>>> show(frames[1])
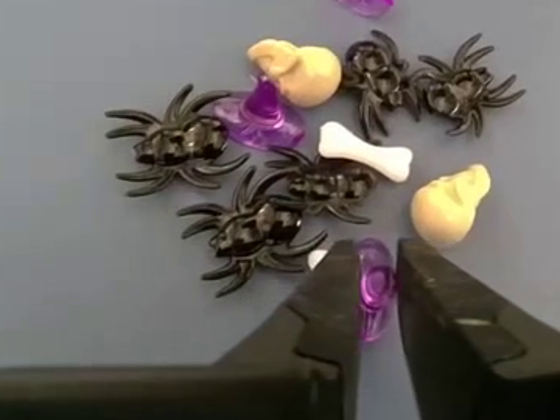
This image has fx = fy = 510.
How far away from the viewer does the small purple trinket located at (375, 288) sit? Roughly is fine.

12 cm

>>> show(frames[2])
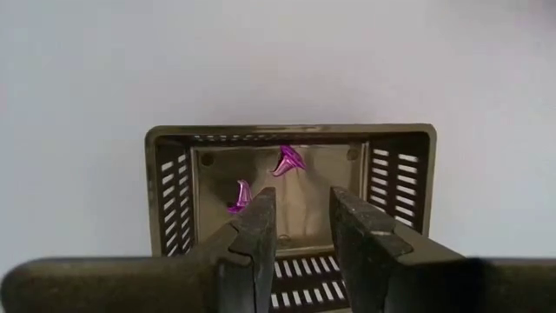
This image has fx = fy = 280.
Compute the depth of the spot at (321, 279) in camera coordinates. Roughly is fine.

18 cm

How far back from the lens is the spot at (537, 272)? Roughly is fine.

3 cm

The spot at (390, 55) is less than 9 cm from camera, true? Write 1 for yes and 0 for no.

0

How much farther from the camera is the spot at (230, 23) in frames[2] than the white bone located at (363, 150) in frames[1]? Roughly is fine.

5 cm

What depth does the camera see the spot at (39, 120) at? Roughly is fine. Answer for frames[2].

17 cm

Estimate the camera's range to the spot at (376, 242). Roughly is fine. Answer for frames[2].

7 cm

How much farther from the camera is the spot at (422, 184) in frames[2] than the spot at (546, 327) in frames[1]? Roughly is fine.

10 cm

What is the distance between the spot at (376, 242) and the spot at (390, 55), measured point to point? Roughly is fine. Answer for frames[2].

17 cm

